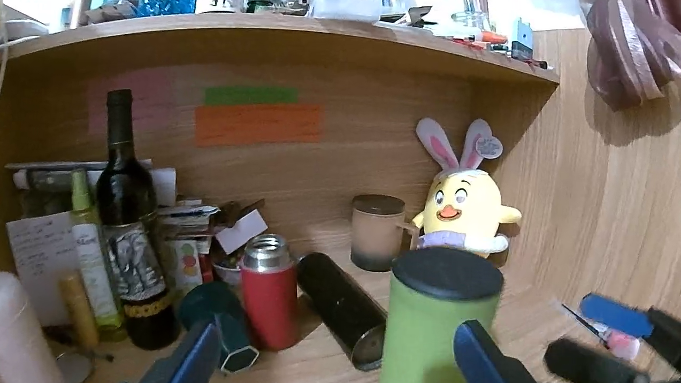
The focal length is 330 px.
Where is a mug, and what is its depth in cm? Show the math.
Location: (378, 232)
Edges: (351, 233), (413, 233)
Span in the image = 413 - 351 = 62 px
True span ≈ 10.4 cm
Depth = focal length · true span / span in the image = 330 · 10.4 / 62 = 55.4 cm
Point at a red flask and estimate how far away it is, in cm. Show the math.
Location: (270, 300)
Edges: (242, 294), (297, 290)
Span in the image = √((297 - 242)² + (294 - 290)²) = 55 px
True span ≈ 6.0 cm
Depth = focal length · true span / span in the image = 330 · 6.0 / 55 = 36.0 cm
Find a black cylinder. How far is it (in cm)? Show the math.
Location: (343, 312)
Edges: (324, 324), (367, 293)
Span in the image = √((367 - 324)² + (324 - 293)²) = 53 px
True span ≈ 6.1 cm
Depth = focal length · true span / span in the image = 330 · 6.1 / 53 = 38.0 cm
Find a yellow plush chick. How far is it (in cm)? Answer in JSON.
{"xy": [466, 212], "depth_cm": 52.1}
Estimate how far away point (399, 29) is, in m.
0.291
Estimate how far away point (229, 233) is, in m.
0.450
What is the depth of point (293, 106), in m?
0.492
